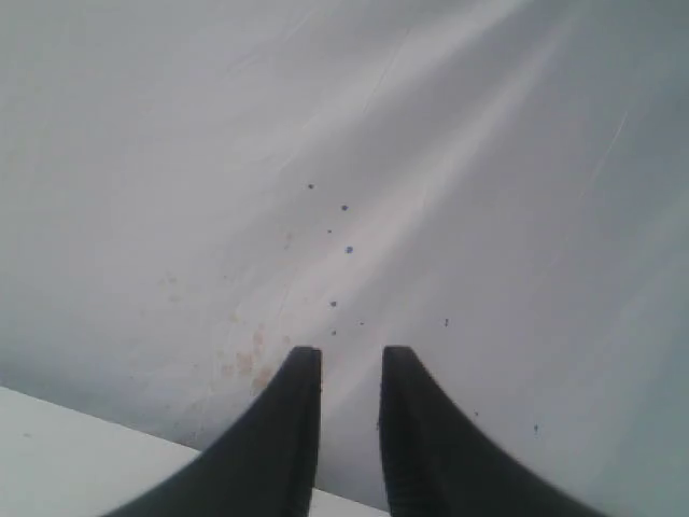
[request] Which is the closer of the two, the point at [104, 315] or the point at [162, 499]? Return JSON.
[reply] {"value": "point at [162, 499]"}
[request] Out of the point at [334, 182] and the point at [73, 452], which is closer in? Return JSON.
[reply] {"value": "point at [73, 452]"}
[request] Give me the depth of the point at [164, 358]. Answer in centimeters. Roughly is fine. Return JSON.
[reply] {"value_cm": 76}
[request] Tell me the distance from the camera to the point at [307, 101]. Answer in centimeters. Roughly is fine. Return JSON.
[reply] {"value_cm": 75}
[request] what depth is the point at [525, 182] at
Answer in centimeters. Roughly is fine. Return JSON.
[reply] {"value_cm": 76}
